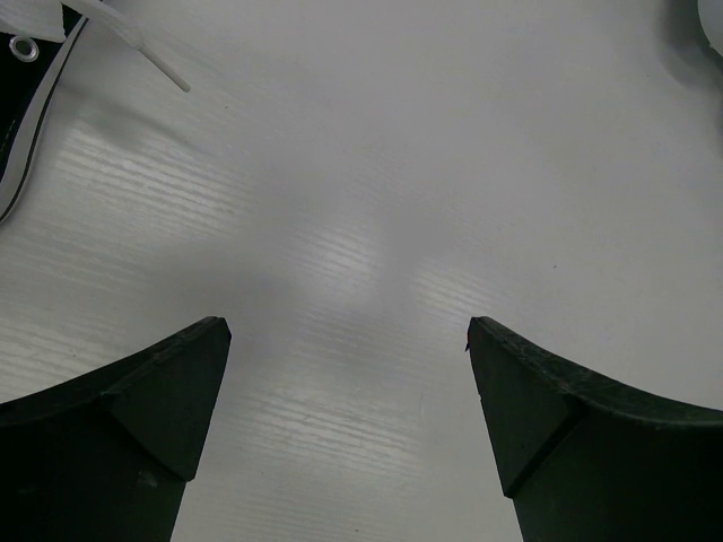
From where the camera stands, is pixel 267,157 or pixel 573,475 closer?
pixel 573,475

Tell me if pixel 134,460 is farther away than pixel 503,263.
No.

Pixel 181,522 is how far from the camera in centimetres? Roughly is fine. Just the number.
22

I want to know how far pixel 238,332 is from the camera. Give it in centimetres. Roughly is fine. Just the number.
23

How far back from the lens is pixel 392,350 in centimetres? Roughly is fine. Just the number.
26

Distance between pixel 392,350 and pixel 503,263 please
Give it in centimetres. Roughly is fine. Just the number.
9

